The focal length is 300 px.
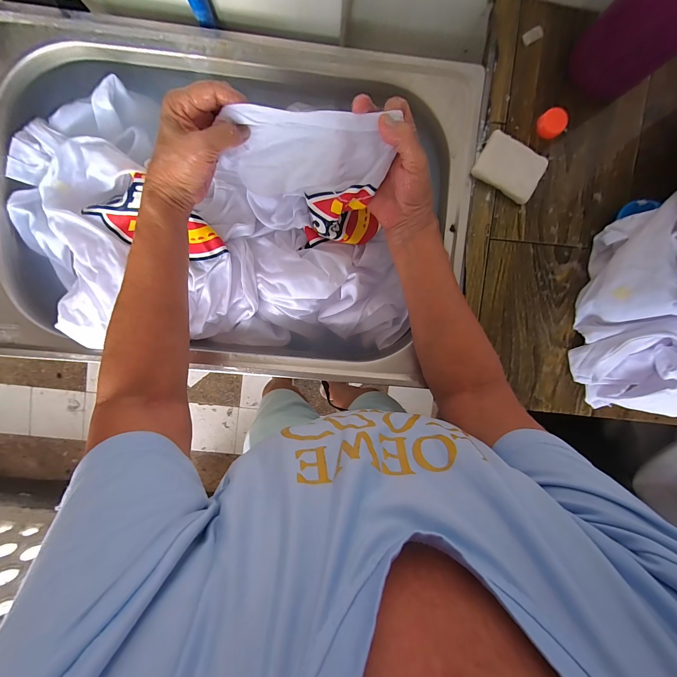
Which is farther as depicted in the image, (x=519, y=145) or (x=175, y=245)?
(x=519, y=145)

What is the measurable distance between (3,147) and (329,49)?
41.1cm

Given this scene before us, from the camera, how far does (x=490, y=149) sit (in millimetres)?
366

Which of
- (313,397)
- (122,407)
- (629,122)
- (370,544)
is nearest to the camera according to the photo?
(370,544)

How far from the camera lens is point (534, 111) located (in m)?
0.371

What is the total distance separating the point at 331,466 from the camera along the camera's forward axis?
226 mm

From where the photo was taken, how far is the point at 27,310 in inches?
14.88

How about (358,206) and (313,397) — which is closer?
(358,206)

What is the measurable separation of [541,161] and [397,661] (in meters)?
0.479

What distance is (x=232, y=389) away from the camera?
1.218 m

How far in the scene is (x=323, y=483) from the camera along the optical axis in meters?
0.209

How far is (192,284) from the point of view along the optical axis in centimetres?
39.7

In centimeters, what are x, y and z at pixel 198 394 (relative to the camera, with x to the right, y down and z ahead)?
(-56.6, 22.8, 121.8)

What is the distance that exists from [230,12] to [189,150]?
0.241 m

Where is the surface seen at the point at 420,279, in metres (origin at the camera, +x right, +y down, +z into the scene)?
(0.094, -0.068, 0.346)

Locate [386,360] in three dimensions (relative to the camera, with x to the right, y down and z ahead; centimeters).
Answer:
(6.5, 3.0, 40.6)

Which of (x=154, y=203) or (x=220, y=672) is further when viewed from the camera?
(x=154, y=203)

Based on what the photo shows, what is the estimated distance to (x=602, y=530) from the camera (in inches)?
6.63

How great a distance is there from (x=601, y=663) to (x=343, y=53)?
53.8cm

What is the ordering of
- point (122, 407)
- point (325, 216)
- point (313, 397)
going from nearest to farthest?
point (122, 407) < point (325, 216) < point (313, 397)

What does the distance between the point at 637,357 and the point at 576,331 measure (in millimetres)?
66

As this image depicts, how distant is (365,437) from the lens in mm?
241

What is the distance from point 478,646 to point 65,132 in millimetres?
615
